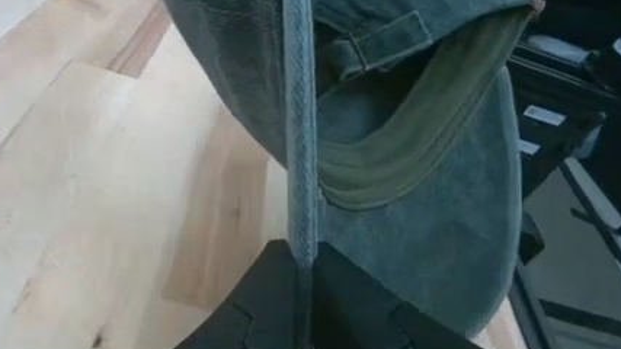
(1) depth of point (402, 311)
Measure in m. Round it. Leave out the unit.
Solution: 0.07
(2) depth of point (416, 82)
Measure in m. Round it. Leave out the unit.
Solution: 0.13
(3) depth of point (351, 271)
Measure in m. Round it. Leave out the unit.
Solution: 0.09
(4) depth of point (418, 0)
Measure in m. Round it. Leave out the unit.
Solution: 0.12
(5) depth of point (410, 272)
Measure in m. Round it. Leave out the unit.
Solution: 0.14
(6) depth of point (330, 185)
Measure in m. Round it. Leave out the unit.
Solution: 0.13
